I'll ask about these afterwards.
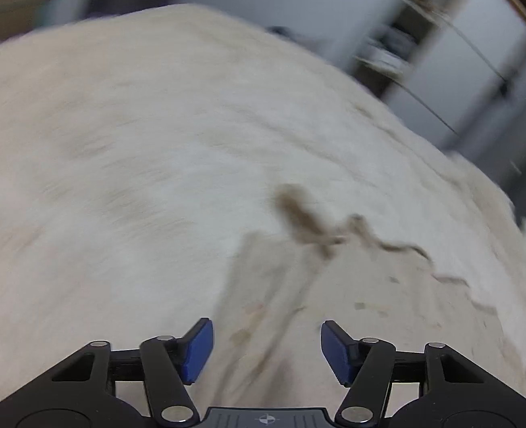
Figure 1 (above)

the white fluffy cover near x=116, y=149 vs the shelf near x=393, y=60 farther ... the shelf
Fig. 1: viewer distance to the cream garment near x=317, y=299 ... 250 millimeters
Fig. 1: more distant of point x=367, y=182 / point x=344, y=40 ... point x=344, y=40
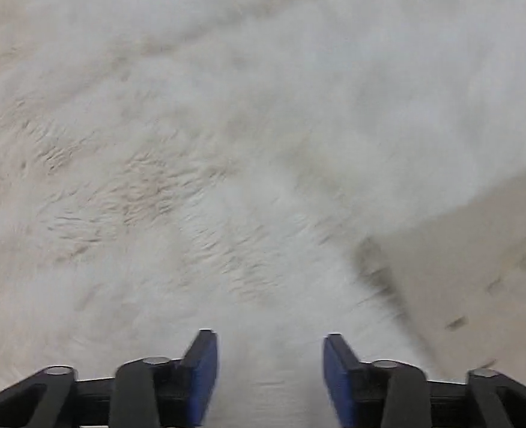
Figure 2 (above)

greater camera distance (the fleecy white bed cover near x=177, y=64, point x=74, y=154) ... the fleecy white bed cover near x=177, y=64
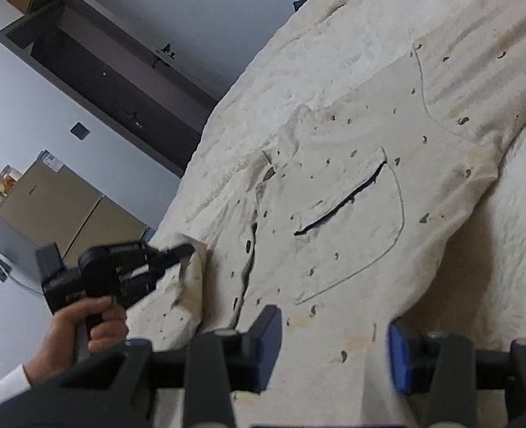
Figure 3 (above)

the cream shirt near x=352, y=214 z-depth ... 328 millimeters
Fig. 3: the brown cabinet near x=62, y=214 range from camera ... 1532 millimeters
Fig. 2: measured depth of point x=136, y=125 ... 183 millimeters
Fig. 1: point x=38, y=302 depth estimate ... 138 millimeters
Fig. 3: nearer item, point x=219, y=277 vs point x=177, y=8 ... point x=219, y=277
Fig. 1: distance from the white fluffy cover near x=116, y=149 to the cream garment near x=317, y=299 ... 232 millimeters
